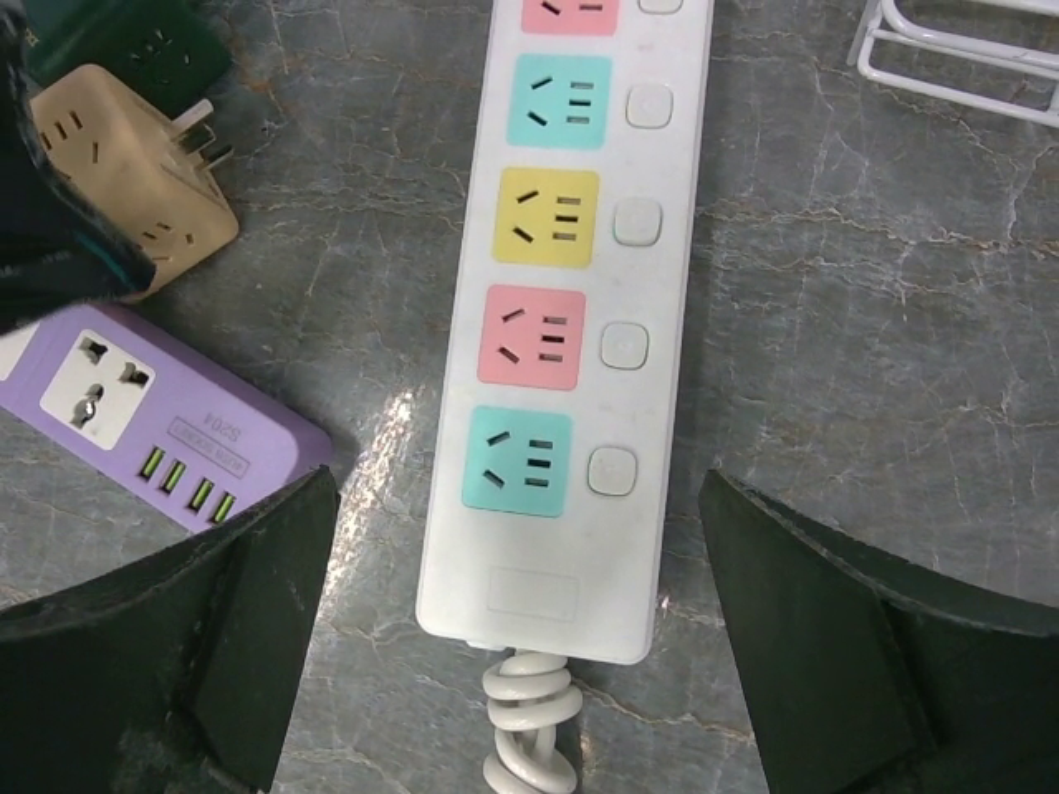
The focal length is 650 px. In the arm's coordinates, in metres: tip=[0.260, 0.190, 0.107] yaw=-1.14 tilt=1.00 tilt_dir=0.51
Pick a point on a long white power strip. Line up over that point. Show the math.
Long white power strip: at (541, 546)
Where the gripper would land: (545, 486)
Offset right in the picture ~ -0.001 m
Offset up in the picture ~ -0.019 m
Picture right, in the arm's axes = (cos(yaw), sin(yaw)) = (cos(-1.14), sin(-1.14)) = (0.418, -0.909)
Picture up, in the arm's axes = (-sin(yaw), cos(yaw)) = (0.909, 0.418)
Move = offset right * picture right + offset up * picture up = -0.001 * (0.418, -0.909) + (-0.019) * (0.909, 0.418) = (-0.018, -0.007) m
Goal = tip + move = (0.260, 0.190) + (-0.018, -0.007) = (0.242, 0.183) m
Distance to move = sqrt((-0.018)**2 + (-0.007)**2) = 0.019 m
Lined up already (within 0.02 m)? 0.019 < 0.02, so yes
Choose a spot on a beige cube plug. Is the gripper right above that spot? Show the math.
Beige cube plug: at (138, 164)
Where the gripper would land: (545, 486)
Offset right in the picture ~ -0.134 m
Offset up in the picture ~ 0.108 m
Picture right, in the arm's axes = (cos(yaw), sin(yaw)) = (cos(-1.14), sin(-1.14)) = (0.418, -0.909)
Picture up, in the arm's axes = (-sin(yaw), cos(yaw)) = (0.909, 0.418)
Move = offset right * picture right + offset up * picture up = -0.134 * (0.418, -0.909) + 0.108 * (0.909, 0.418) = (0.042, 0.167) m
Goal = tip + move = (0.260, 0.190) + (0.042, 0.167) = (0.302, 0.357) m
Distance to move = sqrt(0.042**2 + 0.167**2) = 0.172 m
Lined up (within 0.02 m)? 0.172 >= 0.02, so no
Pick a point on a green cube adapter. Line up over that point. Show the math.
Green cube adapter: at (153, 42)
Where the gripper would land: (545, 486)
Offset right in the picture ~ -0.144 m
Offset up in the picture ~ 0.165 m
Picture right, in the arm's axes = (cos(yaw), sin(yaw)) = (cos(-1.14), sin(-1.14)) = (0.418, -0.909)
Picture up, in the arm's axes = (-sin(yaw), cos(yaw)) = (0.909, 0.418)
Move = offset right * picture right + offset up * picture up = -0.144 * (0.418, -0.909) + 0.165 * (0.909, 0.418) = (0.090, 0.200) m
Goal = tip + move = (0.260, 0.190) + (0.090, 0.200) = (0.350, 0.390) m
Distance to move = sqrt(0.090**2 + 0.200**2) = 0.219 m
Lined up already (within 0.02 m)? 0.219 >= 0.02, so no
